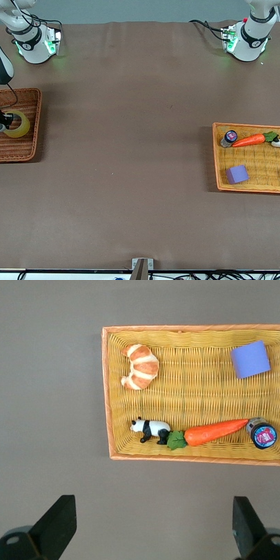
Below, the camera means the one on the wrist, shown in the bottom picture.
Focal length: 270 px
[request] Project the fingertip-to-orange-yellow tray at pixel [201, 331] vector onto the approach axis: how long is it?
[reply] 39.1 cm
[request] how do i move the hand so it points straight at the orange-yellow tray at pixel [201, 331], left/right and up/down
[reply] right: 7.0 cm, up: 18.9 cm
